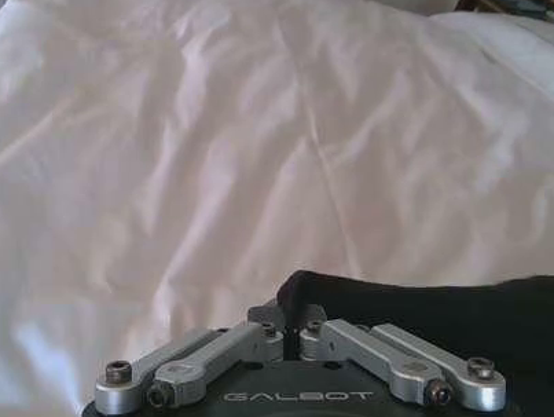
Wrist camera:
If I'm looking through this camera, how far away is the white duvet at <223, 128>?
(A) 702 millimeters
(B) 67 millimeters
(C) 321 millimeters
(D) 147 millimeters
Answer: A
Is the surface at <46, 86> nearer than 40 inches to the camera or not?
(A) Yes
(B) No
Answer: A
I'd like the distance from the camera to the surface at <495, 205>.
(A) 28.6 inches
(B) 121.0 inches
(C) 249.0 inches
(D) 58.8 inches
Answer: A
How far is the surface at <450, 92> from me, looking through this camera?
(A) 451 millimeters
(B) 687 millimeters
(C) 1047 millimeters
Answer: C
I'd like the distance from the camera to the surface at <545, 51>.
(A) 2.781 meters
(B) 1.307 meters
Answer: B
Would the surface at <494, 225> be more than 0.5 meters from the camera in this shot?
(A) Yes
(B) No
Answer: A
